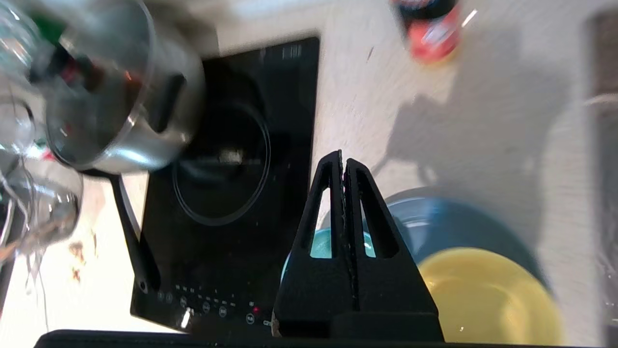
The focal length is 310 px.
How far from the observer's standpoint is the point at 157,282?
481 mm

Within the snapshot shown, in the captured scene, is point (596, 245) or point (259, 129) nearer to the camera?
point (596, 245)

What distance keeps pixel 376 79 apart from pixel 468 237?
0.203 metres

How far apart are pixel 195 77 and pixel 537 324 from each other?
473 millimetres

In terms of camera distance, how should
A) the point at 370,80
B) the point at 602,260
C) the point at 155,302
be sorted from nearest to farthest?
1. the point at 602,260
2. the point at 370,80
3. the point at 155,302

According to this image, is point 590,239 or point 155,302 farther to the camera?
point 155,302

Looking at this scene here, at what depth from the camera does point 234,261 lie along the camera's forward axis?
420 millimetres

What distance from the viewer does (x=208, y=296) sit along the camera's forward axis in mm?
433

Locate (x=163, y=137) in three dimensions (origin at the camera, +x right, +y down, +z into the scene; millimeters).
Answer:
(-193, -55, 416)

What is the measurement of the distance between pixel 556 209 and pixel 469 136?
4.02 inches

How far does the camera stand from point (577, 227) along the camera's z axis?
0.918 ft

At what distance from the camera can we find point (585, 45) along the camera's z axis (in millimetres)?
301

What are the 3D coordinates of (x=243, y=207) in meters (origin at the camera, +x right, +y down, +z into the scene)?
(-0.090, 0.039, 0.428)

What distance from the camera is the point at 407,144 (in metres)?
0.349

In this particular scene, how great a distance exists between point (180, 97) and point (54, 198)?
0.442 m

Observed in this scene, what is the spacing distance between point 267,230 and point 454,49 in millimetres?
296

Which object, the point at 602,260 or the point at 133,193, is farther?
the point at 133,193

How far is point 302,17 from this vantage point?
438 mm

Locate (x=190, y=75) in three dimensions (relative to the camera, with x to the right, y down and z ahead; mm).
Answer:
(-162, -140, 427)

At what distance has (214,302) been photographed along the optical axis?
0.427m

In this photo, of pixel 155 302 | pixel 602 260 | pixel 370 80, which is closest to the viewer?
pixel 602 260

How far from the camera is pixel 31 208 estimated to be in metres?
0.642

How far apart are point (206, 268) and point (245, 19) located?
37.2 cm
